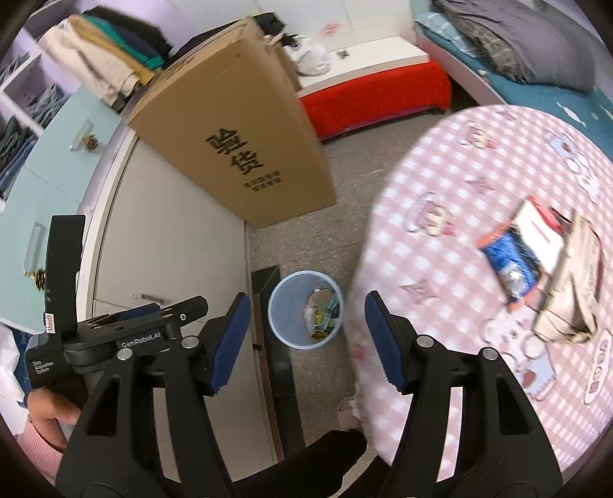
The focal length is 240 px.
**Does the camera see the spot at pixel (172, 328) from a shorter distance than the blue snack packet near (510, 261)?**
yes

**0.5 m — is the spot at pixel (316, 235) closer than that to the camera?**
no

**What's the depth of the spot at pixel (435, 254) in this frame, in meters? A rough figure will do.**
0.21 m

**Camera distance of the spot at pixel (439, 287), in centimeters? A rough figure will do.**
19 cm

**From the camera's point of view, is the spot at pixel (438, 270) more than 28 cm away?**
no

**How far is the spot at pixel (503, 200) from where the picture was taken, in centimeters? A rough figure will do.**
19 cm

